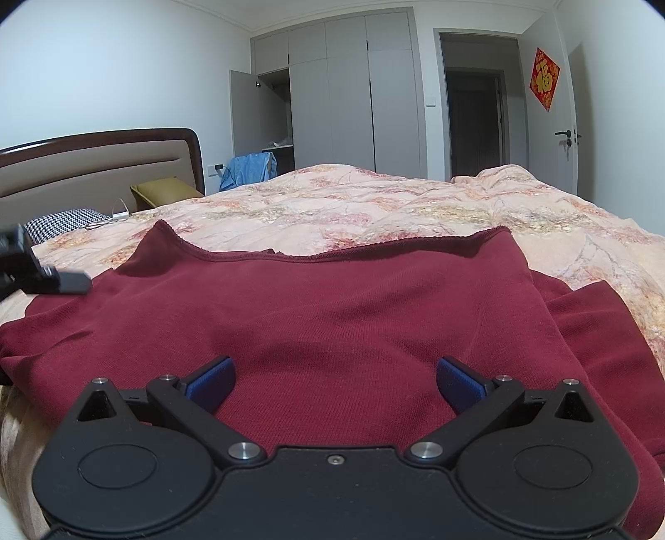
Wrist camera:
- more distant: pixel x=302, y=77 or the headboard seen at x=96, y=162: pixel x=302, y=77
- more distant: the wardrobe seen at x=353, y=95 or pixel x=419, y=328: wardrobe seen at x=353, y=95
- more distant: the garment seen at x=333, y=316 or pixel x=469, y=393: garment seen at x=333, y=316
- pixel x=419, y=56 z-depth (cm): 224.0
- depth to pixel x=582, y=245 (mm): 311
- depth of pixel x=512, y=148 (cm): 328.9
